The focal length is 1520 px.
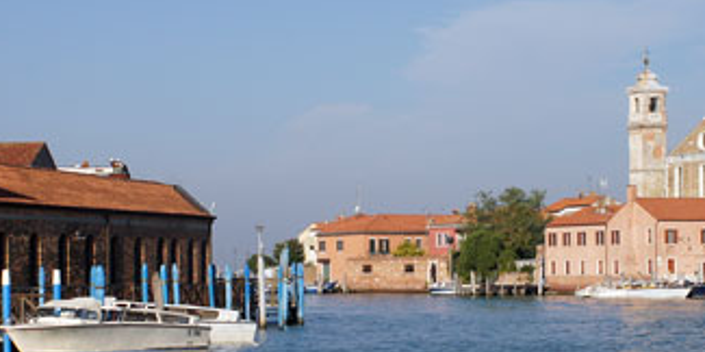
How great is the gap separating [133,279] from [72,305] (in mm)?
11090

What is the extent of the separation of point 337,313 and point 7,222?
124 ft

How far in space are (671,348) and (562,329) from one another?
12830 millimetres

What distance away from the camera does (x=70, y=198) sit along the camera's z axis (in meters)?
42.5

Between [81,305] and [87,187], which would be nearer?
[81,305]

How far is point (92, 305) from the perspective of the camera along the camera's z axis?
33.9 metres

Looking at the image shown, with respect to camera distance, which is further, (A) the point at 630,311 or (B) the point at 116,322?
(A) the point at 630,311

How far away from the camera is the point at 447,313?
74.5 metres

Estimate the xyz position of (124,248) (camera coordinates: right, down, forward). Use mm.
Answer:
(-6531, 2100, 44205)

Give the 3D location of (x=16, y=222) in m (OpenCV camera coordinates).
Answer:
(-8.57, 1.21, 39.53)

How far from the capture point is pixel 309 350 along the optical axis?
1640 inches

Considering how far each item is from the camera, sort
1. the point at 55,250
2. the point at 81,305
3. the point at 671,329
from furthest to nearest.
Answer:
the point at 671,329, the point at 55,250, the point at 81,305

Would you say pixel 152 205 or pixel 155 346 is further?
pixel 152 205

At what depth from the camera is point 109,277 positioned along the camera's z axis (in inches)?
1708

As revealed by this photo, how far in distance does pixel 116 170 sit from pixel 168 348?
22873mm

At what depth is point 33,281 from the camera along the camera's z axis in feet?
132

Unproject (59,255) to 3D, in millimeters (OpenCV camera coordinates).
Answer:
(-7808, 2129, 41228)

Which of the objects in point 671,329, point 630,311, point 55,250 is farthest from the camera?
point 630,311

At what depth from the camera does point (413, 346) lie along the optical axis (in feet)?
146

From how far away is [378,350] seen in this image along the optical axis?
42260 mm

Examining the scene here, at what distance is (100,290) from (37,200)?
473 cm

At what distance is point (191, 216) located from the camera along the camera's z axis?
4785 centimetres

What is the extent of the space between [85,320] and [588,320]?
32.7 meters
